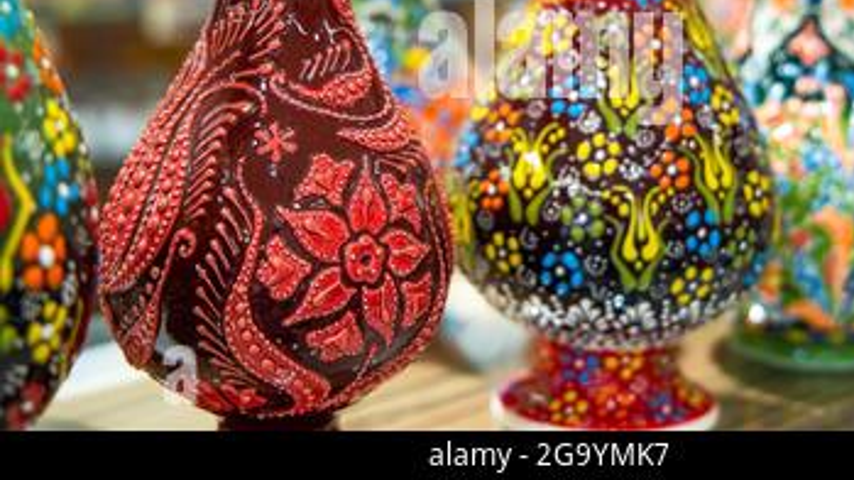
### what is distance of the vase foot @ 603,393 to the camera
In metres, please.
0.774 metres

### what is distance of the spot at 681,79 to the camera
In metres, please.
0.739 metres

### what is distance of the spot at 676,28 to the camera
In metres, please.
0.743 metres

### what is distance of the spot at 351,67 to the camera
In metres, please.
0.665 metres

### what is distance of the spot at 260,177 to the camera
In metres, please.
0.639 metres

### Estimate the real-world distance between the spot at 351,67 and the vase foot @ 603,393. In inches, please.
6.8 inches

